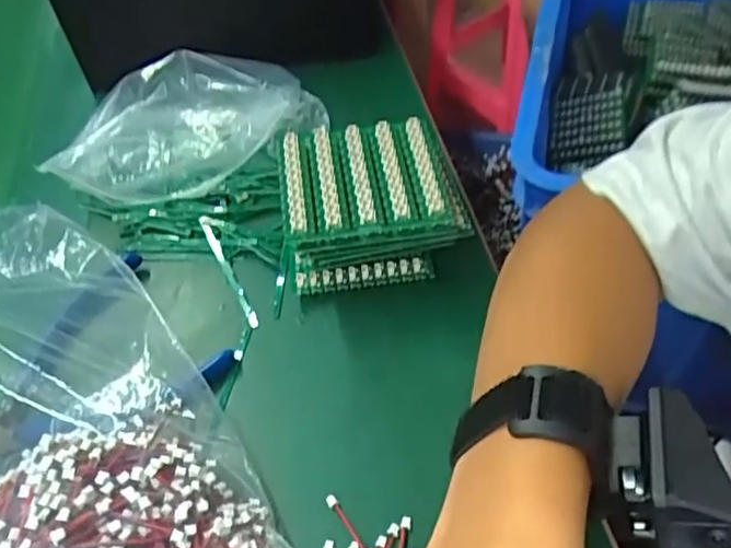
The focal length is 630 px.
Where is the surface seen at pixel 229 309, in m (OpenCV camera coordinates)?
(-0.079, 0.020, 0.370)

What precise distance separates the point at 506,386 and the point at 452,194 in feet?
0.502

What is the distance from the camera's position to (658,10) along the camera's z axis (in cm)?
86.9

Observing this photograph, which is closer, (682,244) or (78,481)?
(78,481)

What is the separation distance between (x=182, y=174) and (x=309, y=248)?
0.475 ft

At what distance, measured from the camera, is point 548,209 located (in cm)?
35.5

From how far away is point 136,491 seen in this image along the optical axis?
0.856 ft

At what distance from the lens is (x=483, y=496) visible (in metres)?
0.216

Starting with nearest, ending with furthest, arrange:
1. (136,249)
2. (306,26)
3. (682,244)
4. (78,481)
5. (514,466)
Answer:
(514,466)
(78,481)
(682,244)
(136,249)
(306,26)

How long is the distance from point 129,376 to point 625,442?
235mm

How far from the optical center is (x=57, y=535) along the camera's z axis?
0.239m

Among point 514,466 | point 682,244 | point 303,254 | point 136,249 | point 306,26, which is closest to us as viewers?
point 514,466

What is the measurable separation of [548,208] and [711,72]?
550 mm

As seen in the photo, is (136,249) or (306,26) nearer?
(136,249)

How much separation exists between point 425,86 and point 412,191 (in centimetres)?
132.4

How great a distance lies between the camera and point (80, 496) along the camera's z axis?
0.254m

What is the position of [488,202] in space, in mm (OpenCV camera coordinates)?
(175, -101, 889)

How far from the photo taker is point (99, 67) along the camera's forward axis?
0.704 meters

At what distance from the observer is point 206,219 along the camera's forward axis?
40.7cm

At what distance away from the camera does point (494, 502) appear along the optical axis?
8.31 inches

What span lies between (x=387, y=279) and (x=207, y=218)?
5.03 inches

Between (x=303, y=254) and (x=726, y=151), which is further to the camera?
(x=303, y=254)

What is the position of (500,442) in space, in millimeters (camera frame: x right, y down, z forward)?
(49, 61, 227)
